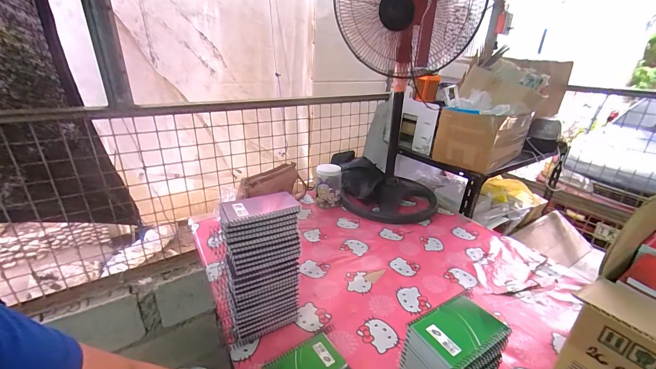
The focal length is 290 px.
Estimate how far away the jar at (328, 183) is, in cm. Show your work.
Opposite edges: (329, 163), (327, 208)
Real size ≈ 17.7 cm
Apparent size = √((329 − 327)² + (208 − 163)²) = 45 px
Distance = focal length × real size / apparent size = 290 × 17.7 / 45 = 114.1 cm
